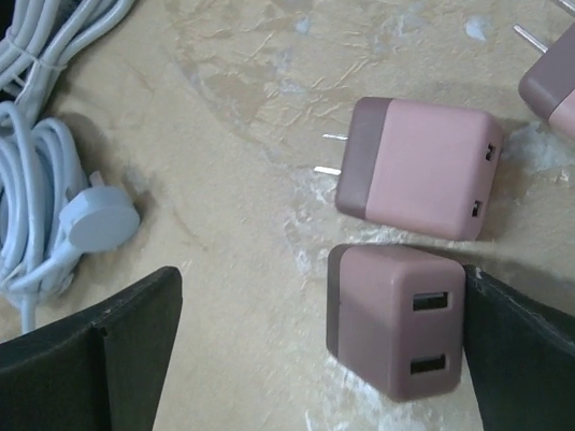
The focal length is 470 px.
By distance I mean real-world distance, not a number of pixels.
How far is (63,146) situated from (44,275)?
0.075 metres

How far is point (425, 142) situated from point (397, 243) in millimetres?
46

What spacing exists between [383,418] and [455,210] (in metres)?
0.088

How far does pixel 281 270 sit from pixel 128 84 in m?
0.151

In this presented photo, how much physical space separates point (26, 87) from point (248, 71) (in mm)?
166

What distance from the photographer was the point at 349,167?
0.156m

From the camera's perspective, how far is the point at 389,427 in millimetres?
171

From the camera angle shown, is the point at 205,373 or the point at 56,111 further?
the point at 56,111

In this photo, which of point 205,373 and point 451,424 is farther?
point 205,373

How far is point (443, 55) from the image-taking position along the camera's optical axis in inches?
6.48

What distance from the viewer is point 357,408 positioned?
17.9 centimetres

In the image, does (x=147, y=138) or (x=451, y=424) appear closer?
(x=451, y=424)

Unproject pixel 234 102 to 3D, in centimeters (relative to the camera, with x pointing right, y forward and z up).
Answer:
(-2.5, 22.5, 5.3)

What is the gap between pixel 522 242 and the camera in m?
0.146

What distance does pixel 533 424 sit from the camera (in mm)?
90

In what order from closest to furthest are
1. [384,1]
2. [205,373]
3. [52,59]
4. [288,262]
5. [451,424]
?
[451,424], [384,1], [288,262], [205,373], [52,59]

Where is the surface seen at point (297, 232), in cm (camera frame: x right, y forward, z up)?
(0.4, 20.0, -0.7)

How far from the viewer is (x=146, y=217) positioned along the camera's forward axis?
0.262 meters

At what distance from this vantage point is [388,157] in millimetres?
146

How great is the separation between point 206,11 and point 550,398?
0.227m

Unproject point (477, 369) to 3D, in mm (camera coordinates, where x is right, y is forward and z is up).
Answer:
(52, 123, -42)

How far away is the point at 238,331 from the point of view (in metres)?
0.218

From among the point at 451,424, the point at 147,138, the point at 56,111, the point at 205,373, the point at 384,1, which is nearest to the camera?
the point at 451,424
